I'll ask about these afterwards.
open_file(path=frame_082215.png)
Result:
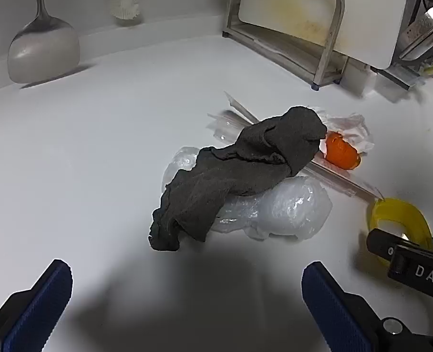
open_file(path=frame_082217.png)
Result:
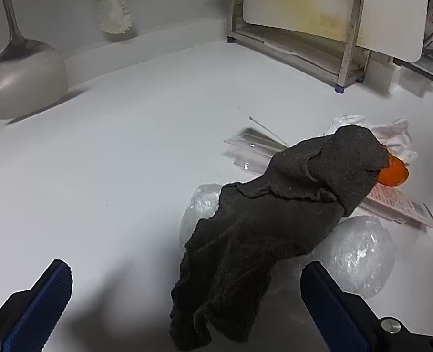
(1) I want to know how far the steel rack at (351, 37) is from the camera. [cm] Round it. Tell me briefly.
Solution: 30 cm.
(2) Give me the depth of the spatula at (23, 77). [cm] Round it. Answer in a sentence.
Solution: I'd say 23 cm.
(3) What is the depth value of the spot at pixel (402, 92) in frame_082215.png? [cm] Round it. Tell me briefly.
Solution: 50 cm or so.
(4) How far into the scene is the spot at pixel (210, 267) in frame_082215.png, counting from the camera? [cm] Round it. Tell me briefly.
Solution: 19 cm from the camera.
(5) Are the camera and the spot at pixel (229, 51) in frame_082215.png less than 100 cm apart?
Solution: yes
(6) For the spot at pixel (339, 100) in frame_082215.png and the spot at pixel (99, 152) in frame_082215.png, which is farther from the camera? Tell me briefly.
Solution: the spot at pixel (339, 100) in frame_082215.png
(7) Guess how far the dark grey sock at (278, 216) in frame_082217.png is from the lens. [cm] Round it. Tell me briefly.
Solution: Roughly 16 cm.
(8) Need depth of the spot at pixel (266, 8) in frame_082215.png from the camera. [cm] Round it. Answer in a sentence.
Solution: It's roughly 41 cm from the lens.
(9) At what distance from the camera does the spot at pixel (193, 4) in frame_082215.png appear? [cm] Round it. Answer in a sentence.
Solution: The spot at pixel (193, 4) in frame_082215.png sits about 44 cm away.
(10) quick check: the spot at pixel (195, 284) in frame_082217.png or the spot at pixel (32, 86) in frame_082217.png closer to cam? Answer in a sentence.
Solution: It looks like the spot at pixel (195, 284) in frame_082217.png is nearer.
